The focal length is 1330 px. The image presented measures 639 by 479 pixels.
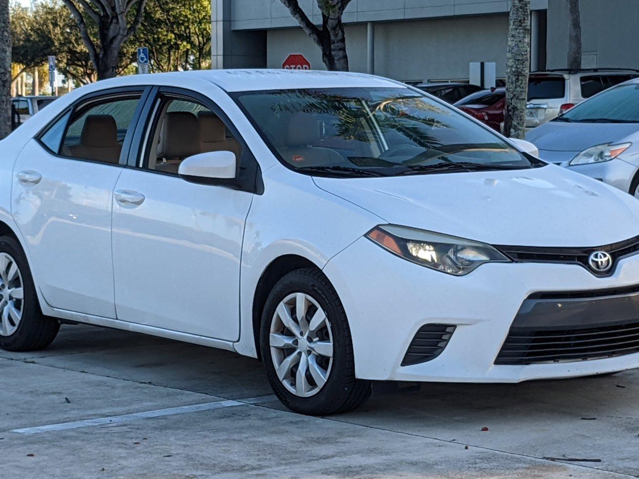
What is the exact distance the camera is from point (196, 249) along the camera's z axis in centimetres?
665

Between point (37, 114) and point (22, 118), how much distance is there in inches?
1064

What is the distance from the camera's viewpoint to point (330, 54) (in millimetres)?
22284

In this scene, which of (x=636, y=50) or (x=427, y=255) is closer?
(x=427, y=255)

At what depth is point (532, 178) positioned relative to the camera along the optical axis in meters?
6.55

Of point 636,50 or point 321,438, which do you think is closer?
point 321,438

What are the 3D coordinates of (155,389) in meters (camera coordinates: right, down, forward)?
(-0.85, 0.78, 6.90)

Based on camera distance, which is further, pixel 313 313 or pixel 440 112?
pixel 440 112

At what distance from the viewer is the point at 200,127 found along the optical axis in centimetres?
744

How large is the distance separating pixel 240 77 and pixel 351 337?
2.00m

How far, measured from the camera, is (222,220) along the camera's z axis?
6541 millimetres

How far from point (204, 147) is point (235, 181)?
98 centimetres

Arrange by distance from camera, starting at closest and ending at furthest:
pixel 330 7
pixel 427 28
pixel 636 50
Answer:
pixel 330 7 < pixel 636 50 < pixel 427 28

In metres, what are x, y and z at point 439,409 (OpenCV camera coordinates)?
(0.57, 0.81, 6.34)

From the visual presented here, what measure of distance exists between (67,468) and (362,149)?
7.73ft

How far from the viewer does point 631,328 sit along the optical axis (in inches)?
237

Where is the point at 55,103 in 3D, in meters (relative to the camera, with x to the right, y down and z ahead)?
(-1.61, -0.83, 8.14)

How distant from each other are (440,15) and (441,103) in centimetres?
3326

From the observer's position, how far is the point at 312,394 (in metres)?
6.12

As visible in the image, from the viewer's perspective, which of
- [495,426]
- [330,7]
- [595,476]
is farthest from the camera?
[330,7]

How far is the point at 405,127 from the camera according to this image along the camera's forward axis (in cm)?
704

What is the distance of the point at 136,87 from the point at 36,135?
885 mm

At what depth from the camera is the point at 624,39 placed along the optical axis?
35.5 meters
